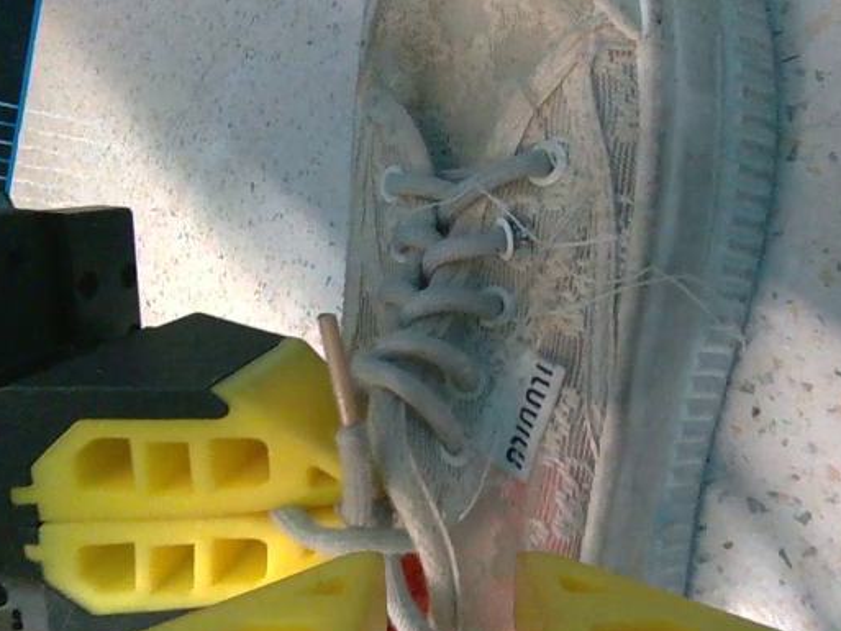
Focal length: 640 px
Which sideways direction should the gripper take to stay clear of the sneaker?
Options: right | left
left
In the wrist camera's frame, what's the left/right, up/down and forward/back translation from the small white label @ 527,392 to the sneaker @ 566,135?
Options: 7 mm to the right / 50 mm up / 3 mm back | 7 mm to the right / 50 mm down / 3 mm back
7 mm to the right / 50 mm up / 3 mm back
